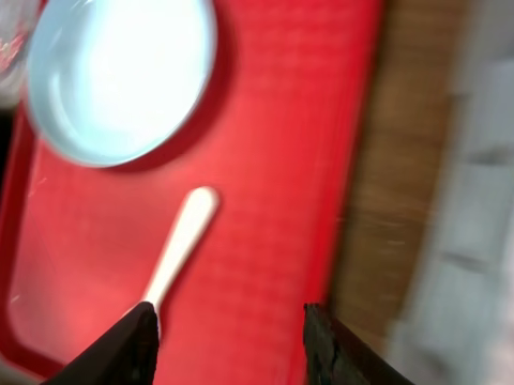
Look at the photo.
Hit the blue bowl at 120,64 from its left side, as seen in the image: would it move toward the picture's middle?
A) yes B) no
A)
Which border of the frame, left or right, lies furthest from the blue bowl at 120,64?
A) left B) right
B)
